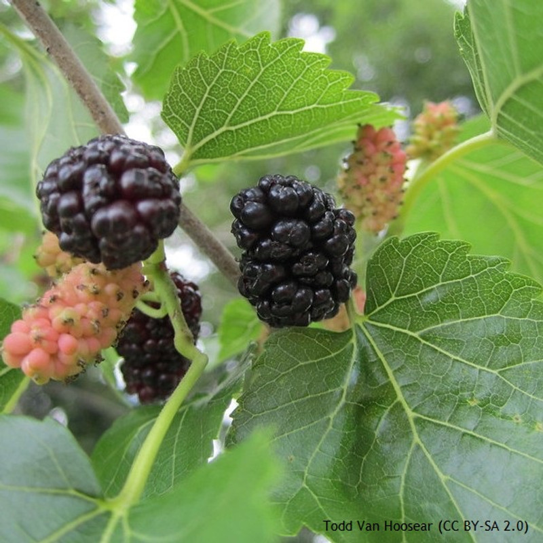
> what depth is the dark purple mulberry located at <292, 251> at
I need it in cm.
12.9 cm
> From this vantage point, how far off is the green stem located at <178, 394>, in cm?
12.4 cm
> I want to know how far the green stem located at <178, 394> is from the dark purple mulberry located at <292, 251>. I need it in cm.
2.4 cm
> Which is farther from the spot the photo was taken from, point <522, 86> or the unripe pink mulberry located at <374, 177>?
the unripe pink mulberry located at <374, 177>
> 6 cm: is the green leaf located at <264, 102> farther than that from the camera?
yes
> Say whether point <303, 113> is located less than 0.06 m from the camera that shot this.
no
